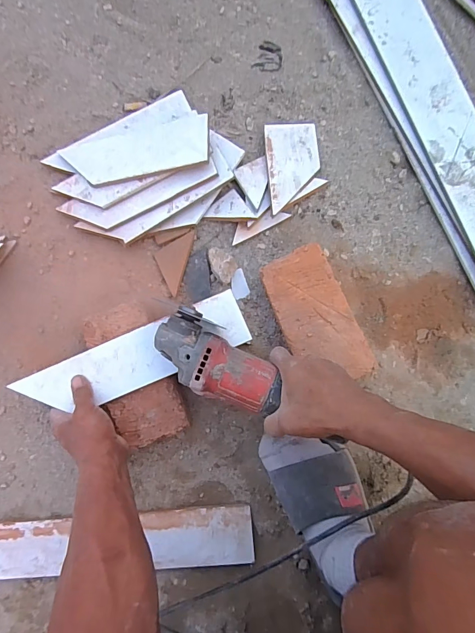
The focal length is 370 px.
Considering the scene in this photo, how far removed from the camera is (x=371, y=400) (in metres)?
0.348

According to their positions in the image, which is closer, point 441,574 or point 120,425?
point 441,574

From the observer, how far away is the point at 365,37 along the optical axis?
0.511m

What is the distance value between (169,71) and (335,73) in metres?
0.247

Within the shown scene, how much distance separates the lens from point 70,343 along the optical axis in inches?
21.53

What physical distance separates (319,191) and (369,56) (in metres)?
0.188

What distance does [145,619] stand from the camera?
0.305 metres

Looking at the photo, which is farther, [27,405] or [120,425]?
[27,405]

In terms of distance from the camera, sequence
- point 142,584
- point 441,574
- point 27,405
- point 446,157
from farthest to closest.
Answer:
point 27,405
point 446,157
point 142,584
point 441,574

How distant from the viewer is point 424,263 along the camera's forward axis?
20.29 inches

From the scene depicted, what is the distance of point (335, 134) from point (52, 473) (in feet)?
2.087

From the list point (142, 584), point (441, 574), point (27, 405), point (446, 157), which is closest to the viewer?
point (441, 574)

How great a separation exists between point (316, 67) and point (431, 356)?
442mm

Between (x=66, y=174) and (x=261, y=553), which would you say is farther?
(x=66, y=174)

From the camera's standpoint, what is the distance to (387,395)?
0.510 meters

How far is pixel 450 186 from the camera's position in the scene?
48.2 centimetres

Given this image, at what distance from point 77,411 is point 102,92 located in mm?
482

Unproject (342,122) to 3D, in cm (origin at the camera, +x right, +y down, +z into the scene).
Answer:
(14.9, -27.5, 53.4)

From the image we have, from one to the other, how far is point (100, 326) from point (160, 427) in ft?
0.513

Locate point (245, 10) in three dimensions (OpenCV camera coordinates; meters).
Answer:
(0.012, -0.449, 0.556)

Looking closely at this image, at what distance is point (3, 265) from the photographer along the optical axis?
1.873 ft

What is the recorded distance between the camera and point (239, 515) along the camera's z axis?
0.501 meters

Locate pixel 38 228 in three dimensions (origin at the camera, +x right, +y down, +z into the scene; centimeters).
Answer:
(-30.9, -13.6, 57.8)
